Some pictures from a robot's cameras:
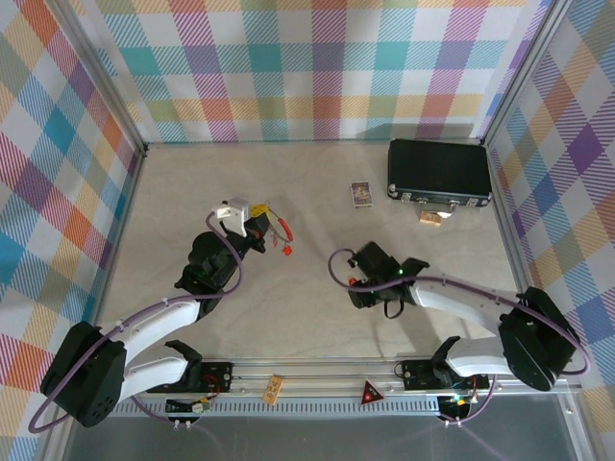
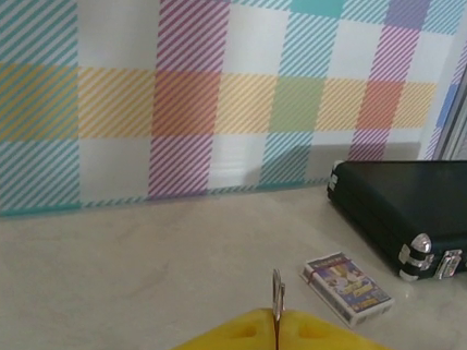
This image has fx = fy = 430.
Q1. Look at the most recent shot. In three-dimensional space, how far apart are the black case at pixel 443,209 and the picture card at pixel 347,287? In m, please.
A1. 0.184

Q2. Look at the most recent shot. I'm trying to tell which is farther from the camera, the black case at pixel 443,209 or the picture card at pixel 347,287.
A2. black case

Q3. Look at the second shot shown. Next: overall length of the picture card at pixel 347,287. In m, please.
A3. 0.088

